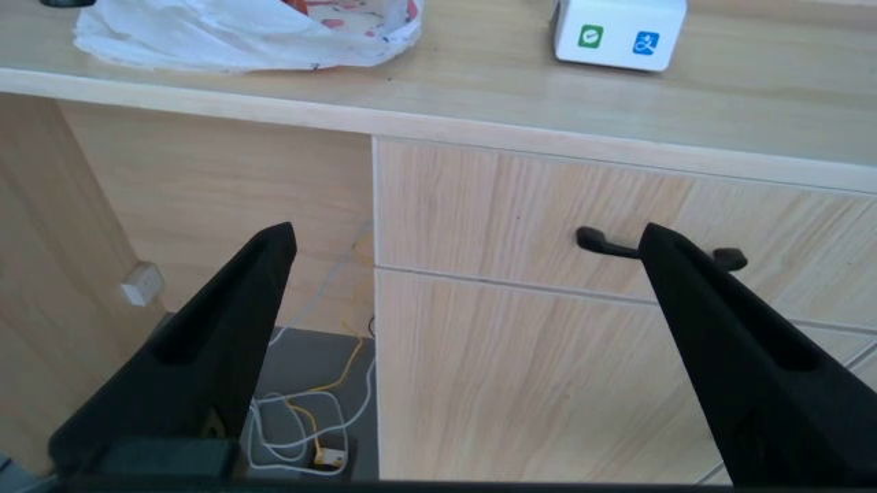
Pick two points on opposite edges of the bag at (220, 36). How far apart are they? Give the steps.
Real size ≈ 26.1 cm
Edge pixels: (76, 36), (418, 36)
Size in pixels = 418 − 76 = 342 px
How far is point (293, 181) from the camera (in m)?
0.928
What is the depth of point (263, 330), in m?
0.109
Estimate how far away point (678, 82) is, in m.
0.357
